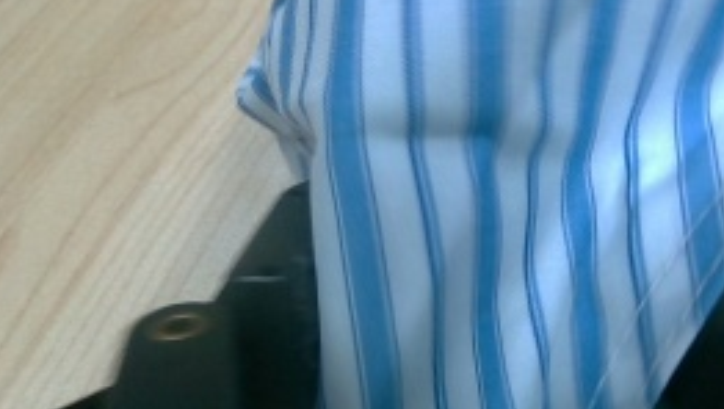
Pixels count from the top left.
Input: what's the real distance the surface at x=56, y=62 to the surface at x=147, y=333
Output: 13.2 centimetres
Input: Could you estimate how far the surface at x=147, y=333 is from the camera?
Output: 7.5 centimetres
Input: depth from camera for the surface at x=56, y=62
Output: 18.0 centimetres
